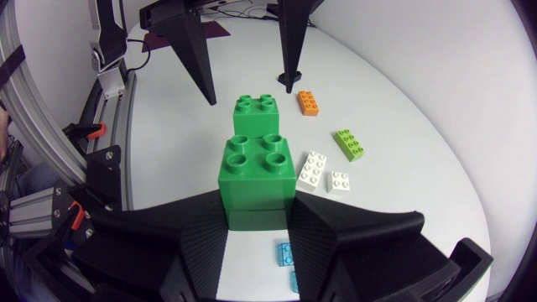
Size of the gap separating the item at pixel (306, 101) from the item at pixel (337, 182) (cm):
14.7
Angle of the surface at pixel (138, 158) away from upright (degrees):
90
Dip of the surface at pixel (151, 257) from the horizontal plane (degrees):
41
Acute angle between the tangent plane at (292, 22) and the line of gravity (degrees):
12
